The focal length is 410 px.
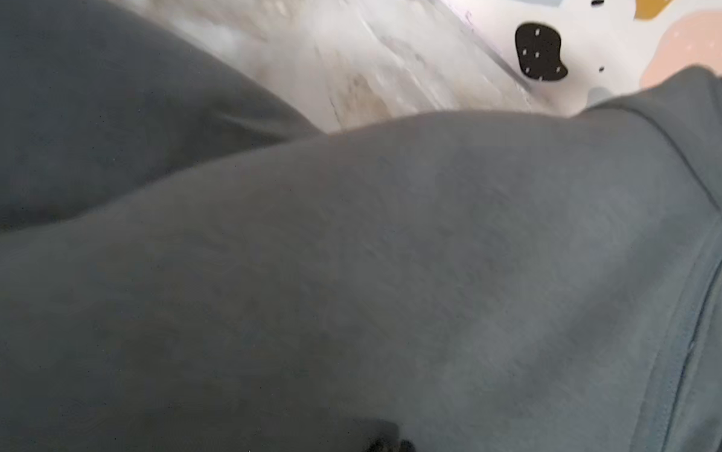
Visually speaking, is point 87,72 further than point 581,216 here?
No

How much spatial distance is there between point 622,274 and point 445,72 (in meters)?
0.100

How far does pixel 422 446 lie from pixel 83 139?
0.094 metres

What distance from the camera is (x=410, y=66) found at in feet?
0.514

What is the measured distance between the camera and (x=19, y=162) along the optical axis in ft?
0.259

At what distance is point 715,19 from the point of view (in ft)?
0.703

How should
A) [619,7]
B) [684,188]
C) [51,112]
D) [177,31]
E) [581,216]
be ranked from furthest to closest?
[619,7] → [684,188] → [581,216] → [177,31] → [51,112]

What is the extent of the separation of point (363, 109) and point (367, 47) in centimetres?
2.6

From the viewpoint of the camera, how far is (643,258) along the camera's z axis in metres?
0.135

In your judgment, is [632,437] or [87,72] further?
[632,437]

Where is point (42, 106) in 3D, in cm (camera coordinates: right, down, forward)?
(-6.1, -2.1, 8.3)

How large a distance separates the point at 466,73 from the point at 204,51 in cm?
11.6

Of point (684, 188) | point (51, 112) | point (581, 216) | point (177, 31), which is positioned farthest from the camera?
point (684, 188)

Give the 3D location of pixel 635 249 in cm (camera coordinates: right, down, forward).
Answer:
(9.5, 0.8, 13.3)

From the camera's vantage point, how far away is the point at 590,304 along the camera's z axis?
12.2 centimetres

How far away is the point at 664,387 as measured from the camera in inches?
5.19

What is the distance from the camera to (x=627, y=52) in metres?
0.237

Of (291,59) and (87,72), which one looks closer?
(87,72)

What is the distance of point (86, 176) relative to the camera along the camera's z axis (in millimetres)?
84

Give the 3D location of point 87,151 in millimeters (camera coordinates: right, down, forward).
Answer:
(-54, -14, 85)

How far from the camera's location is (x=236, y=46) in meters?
0.114

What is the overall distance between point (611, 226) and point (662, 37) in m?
0.168
